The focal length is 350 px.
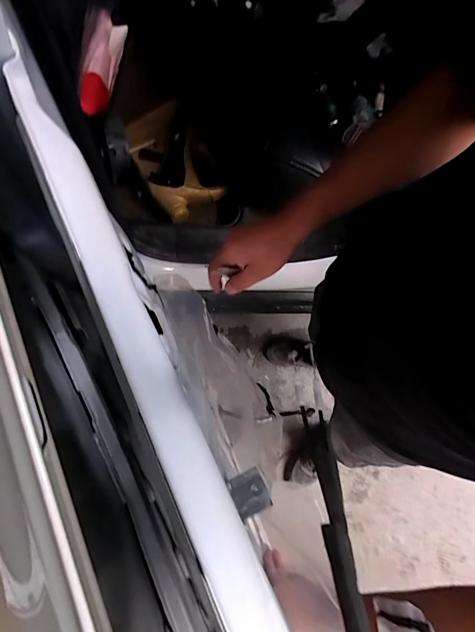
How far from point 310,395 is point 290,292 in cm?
49.4

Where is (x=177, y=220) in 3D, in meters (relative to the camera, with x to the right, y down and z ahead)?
(-0.162, -0.256, 0.924)

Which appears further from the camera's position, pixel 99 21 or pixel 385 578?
pixel 385 578

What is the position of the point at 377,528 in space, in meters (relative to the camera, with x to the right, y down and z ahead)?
(0.480, 0.735, 1.211)

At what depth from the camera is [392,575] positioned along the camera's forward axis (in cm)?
119.6

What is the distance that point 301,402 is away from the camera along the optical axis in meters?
1.28

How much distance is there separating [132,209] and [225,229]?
257mm

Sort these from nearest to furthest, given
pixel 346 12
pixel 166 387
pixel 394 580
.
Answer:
pixel 166 387
pixel 346 12
pixel 394 580

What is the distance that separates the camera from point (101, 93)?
2.087 feet

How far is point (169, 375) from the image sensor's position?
0.557ft

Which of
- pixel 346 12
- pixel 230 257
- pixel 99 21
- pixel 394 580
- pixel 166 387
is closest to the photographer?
pixel 166 387

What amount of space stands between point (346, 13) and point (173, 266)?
0.68 metres

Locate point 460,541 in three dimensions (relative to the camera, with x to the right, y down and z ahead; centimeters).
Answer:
(76.6, 78.0, 122.0)

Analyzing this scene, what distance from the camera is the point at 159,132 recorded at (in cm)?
101.5

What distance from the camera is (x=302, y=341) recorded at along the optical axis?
4.156 feet

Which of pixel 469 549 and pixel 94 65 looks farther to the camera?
pixel 469 549

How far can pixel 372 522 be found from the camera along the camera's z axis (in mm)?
1215

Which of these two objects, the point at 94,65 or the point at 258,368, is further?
the point at 258,368

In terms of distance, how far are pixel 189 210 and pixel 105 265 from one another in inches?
31.63

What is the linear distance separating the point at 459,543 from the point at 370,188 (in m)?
1.39

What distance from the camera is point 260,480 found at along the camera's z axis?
0.45 metres

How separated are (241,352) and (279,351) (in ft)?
0.47

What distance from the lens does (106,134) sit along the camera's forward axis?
84.4 cm
